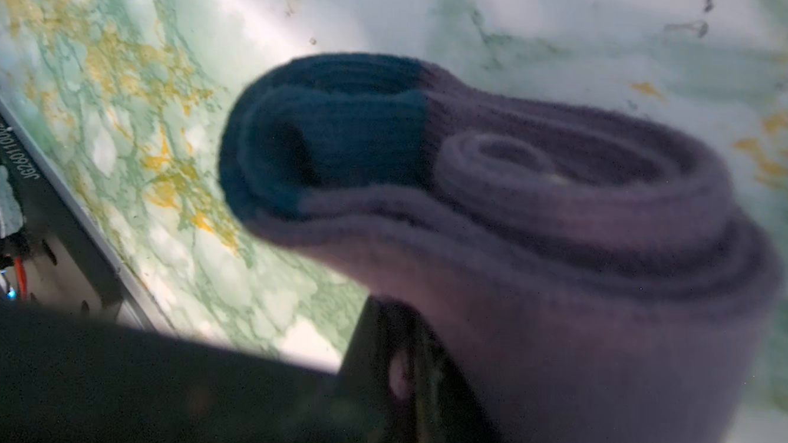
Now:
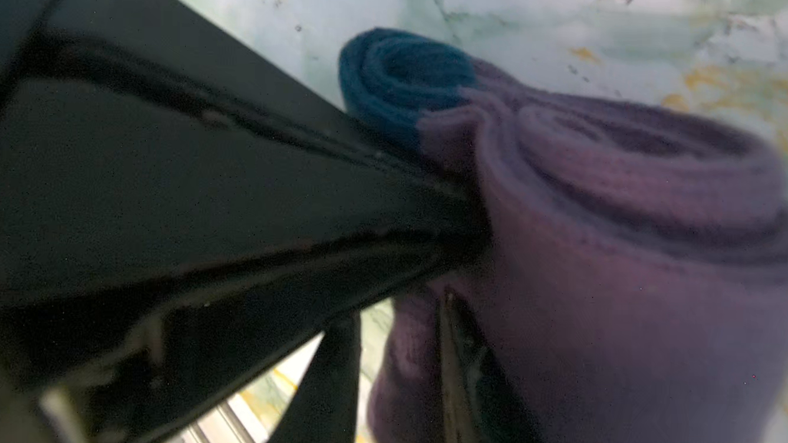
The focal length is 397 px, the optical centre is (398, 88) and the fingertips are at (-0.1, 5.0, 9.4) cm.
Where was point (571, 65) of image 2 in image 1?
[630, 100]
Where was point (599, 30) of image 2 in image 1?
[665, 64]
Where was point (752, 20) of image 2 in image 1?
out of view
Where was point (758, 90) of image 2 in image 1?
out of view
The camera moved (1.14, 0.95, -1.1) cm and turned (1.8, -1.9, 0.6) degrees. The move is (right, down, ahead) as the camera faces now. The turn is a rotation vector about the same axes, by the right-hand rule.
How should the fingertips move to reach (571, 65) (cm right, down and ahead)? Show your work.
Match in image 1: (630, 100)
Lens distortion: small
Without the rotation = (630, 100) rotated by (-1.8, 1.9, -0.6) degrees = (649, 110)
Disparity in x = 649 − 571 = 78 px
Pixels from centre = 649 − 398 = 251 px
Depth = (focal length × move right − pixels from centre × move ahead) ÷ disparity = (397 × 1.14 − 251 × (-1.1)) ÷ 78 = (452.58 − (-276.1)) ÷ 78 = 728.68 ÷ 78 = 9.3 cm
Right of the camera = (x − centre x) × depth ÷ focal length = (571 − 398) × 9.3 ÷ 397 = 4.1 cm
Down from the camera = (y − centre y) × depth ÷ focal length = (65 − 88) × 9.3 ÷ 397 = -0.5 cm
From the fingertips = (right, down, depth) − fingertips = (4.1, -0.5, 9.3) − (-0.1, 5.0, 9.4) = (4.2, -5.5, -0.1) cm
If I closed now, would that point be between the fingertips? no
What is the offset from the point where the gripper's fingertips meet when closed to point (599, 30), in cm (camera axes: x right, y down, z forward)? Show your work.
Match in image 1: (665, 64)
Lens distortion: small
Without the rotation = (665, 64) rotated by (-1.8, 1.9, -0.6) degrees = (684, 73)
Disparity in x = 684 − 599 = 85 px
Pixels from centre = 684 − 398 = 286 px
Depth = (focal length × move right − pixels from centre × move ahead) ÷ disparity = (397 × 1.14 − 286 × (-1.1)) ÷ 85 = (452.58 − (-314.6)) ÷ 85 = 767.18 ÷ 85 = 9.0 cm
Right of the camera = (x − centre x) × depth ÷ focal length = (599 − 398) × 9.0 ÷ 397 = 4.6 cm
Down from the camera = (y − centre y) × depth ÷ focal length = (30 − 88) × 9.0 ÷ 397 = -1.3 cm
From the fingertips = (right, down, depth) − fingertips = (4.6, -1.3, 9.0) − (-0.1, 5.0, 9.4) = (4.7, -6.3, -0.4) cm
If I closed now, would that point be between the fingertips? no
